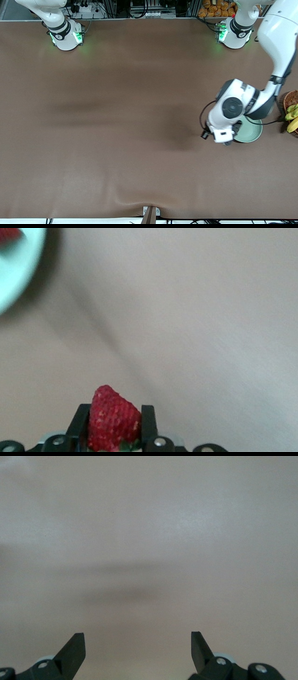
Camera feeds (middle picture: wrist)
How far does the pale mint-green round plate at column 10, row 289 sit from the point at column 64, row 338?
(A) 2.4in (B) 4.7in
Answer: (A) 2.4in
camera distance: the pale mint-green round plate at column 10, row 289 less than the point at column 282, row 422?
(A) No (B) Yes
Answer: (B) Yes
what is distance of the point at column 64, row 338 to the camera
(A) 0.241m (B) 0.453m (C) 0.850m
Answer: (A) 0.241m
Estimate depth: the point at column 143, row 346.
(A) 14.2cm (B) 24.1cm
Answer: (B) 24.1cm
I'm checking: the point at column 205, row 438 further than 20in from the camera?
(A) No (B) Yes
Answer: (A) No
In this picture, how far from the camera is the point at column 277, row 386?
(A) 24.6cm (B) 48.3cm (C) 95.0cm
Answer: (A) 24.6cm
